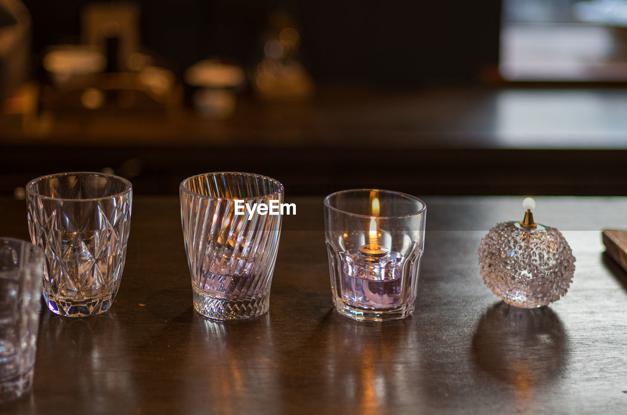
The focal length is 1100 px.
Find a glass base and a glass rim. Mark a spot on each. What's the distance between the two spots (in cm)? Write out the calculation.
Glass base: at (373, 313), depth: about 83.7 cm
Glass rim: at (78, 173), depth: about 86.8 cm
Gap across the image: about 25.4 cm
Depth gap = 86.8 - 83.7 = 3.1 cm
Straight-line distance = sqrt(gap across the image^2 + depth gap^2) = sqrt(25.4^2 + 3.1^2) = 25.6 cm
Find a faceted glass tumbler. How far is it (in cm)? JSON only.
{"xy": [230, 242], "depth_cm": 82.2}
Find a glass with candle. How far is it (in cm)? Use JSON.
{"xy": [374, 253], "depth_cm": 85.5}
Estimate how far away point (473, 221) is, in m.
1.066
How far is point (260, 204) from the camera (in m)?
0.806
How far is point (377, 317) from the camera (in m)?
0.837
